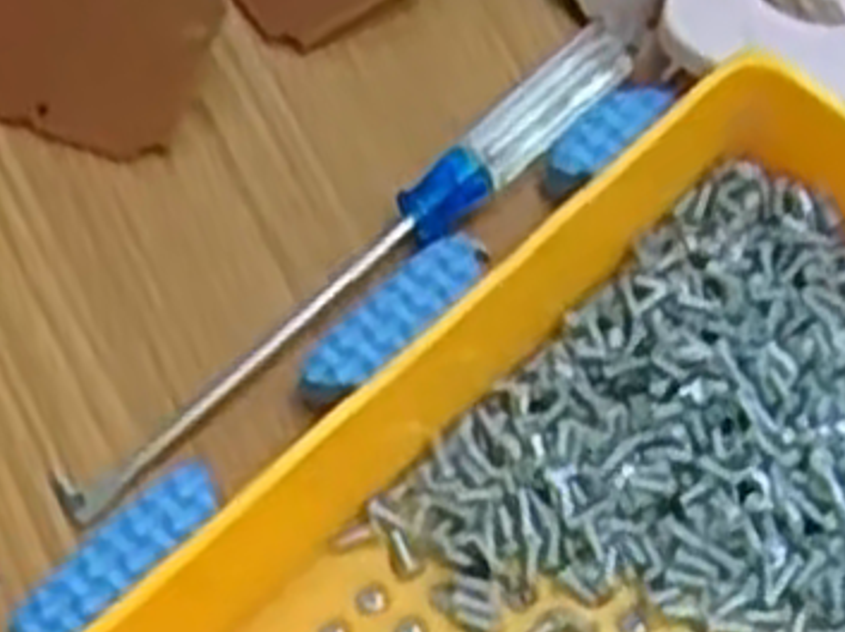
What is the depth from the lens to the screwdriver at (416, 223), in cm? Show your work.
Edge pixels: (68, 516), (630, 33)
Physical span across the line of sight: about 11.7 cm
Span in pixels = sqrt((630 - 68)^2 + (516 - 33)^2) = 741 px
Focal length: about 1840 px
Distance from the camera = focal length * physical span / span in pixels = 1840 * 11.7 / 741 = 29.1 cm
